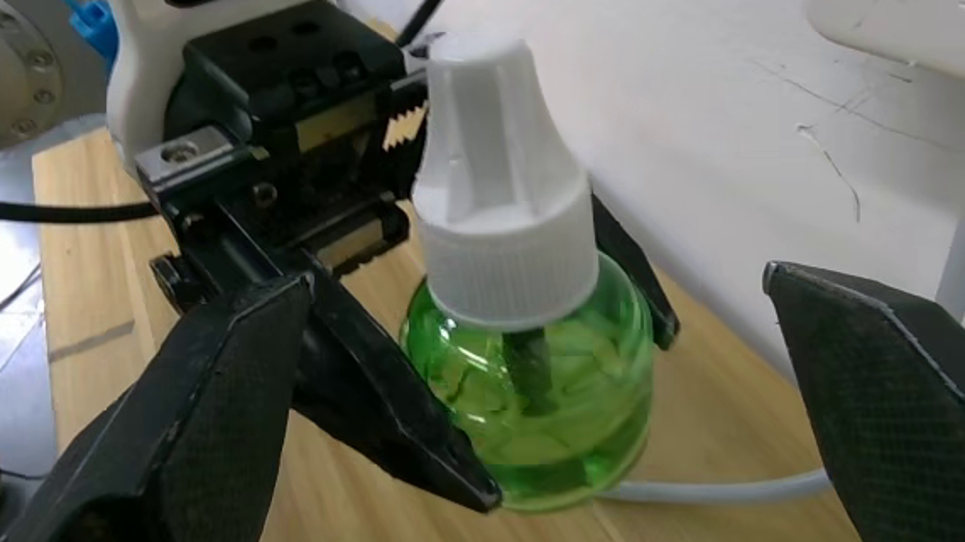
* **Euclidean distance the white cap at (502, 191) to the green bottle at (528, 331):** 0.025 m
* **the white cap at (502, 191) physical width:** 0.028 m
* **the white cap at (502, 191) tip-to-tip length:** 0.047 m
